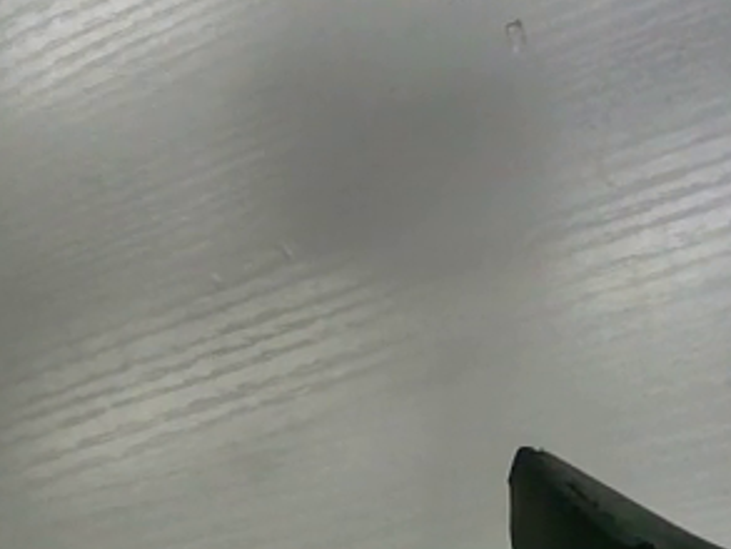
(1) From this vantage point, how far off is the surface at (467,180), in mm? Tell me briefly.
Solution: About 204 millimeters.
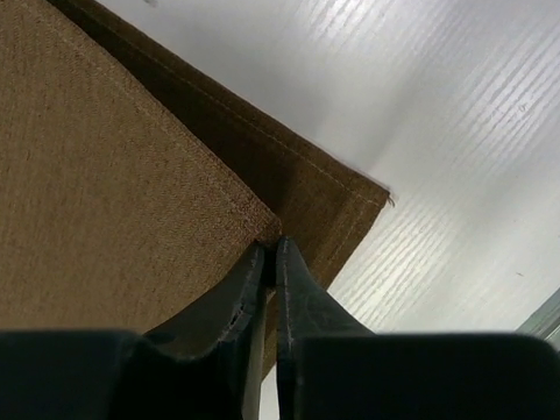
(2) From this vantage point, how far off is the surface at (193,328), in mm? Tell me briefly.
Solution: About 81 millimeters.
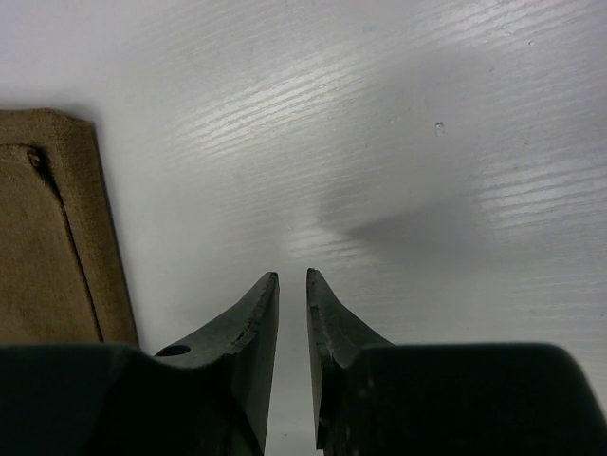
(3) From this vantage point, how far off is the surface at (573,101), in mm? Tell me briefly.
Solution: About 125 millimeters.
